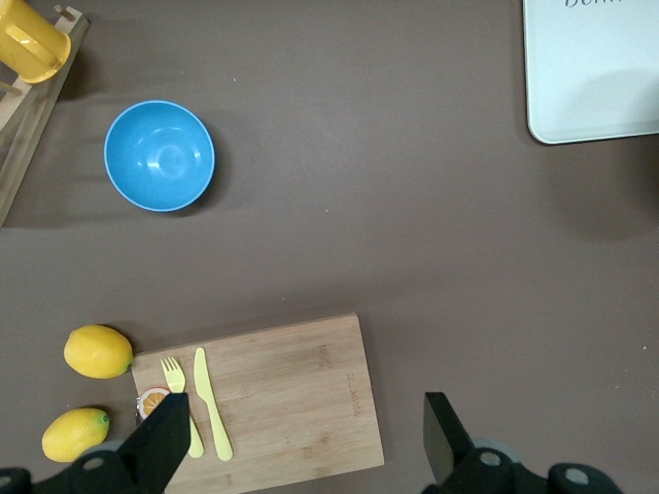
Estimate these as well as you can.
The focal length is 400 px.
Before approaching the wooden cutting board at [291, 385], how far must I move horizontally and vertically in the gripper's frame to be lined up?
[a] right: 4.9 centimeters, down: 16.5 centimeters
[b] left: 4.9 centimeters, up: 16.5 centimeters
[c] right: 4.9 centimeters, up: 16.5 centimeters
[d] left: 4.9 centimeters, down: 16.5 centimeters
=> d
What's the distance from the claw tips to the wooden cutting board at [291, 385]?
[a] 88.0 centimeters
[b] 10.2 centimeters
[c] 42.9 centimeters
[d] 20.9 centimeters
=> c
